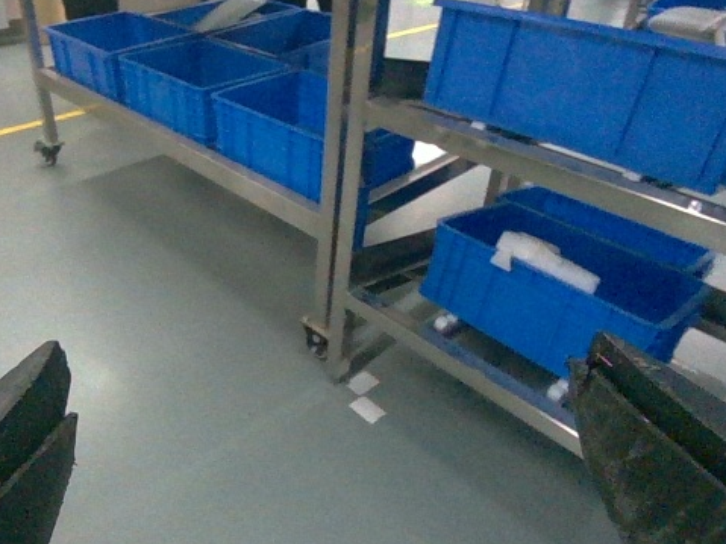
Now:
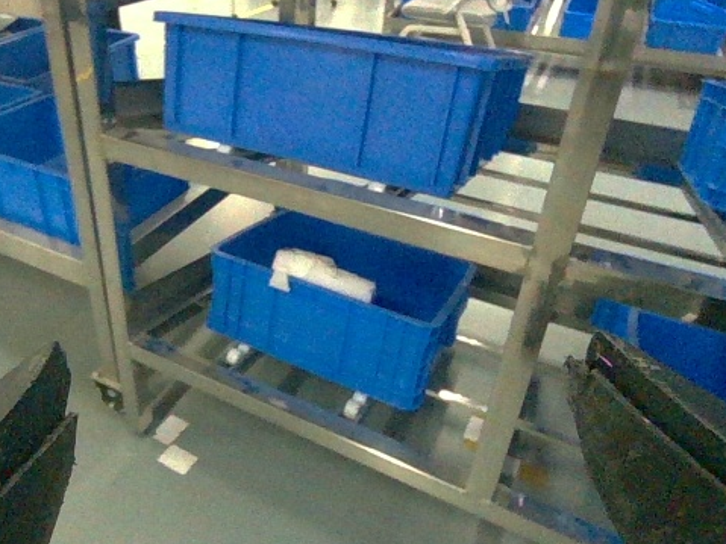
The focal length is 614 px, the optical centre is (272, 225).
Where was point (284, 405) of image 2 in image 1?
[488, 374]
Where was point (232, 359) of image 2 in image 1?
[440, 326]
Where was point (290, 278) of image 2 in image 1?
[513, 258]
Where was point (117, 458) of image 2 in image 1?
[314, 395]
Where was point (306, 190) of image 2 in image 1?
[560, 168]
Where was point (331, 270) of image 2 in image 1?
[556, 258]
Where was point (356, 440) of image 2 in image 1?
[558, 420]
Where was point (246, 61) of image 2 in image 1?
[517, 47]
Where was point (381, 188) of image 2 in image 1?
[637, 178]
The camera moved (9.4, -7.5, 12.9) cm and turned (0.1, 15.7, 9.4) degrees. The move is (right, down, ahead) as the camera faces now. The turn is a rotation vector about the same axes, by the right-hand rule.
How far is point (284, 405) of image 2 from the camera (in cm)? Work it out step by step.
In image 1: (488, 374)
Lens distortion: small
Corrected for the turn = (488, 374) rotated by (-0.1, -15.7, -9.4) degrees = (332, 344)
Parallax in y = 344 - 405 = -61 px
Pixels from centre = 344 - 225 = 119 px
Depth = (focal length * move down - pixels from centre * move ahead) / parallax = (614 * (-7.5) - 119 * 12.9) / (-61) = (-4605 - 1535.1) / (-61) = -6140.1 / (-61) = 100.7 cm
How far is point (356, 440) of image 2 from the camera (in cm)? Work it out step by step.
In image 1: (558, 420)
Lens distortion: small
Corrected for the turn = (558, 420) rotated by (-0.1, -15.7, -9.4) degrees = (398, 372)
Parallax in y = 372 - 440 = -68 px
Pixels from centre = 372 - 225 = 147 px
Depth = (focal length * move down - pixels from centre * move ahead) / parallax = (614 * (-7.5) - 147 * 12.9) / (-68) = (-4605 - 1896.3) / (-68) = -6501.3 / (-68) = 95.6 cm
